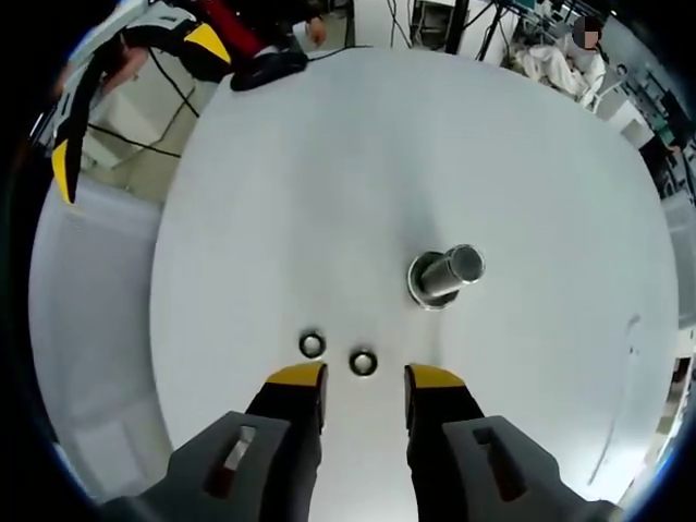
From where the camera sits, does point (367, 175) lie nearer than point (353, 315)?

no

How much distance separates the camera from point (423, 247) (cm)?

About 16.2 centimetres.

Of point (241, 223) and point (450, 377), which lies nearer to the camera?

Should be point (450, 377).

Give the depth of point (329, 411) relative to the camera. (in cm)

About 13.9 centimetres from the camera.

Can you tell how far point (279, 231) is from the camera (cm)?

Close to 17.4 centimetres.

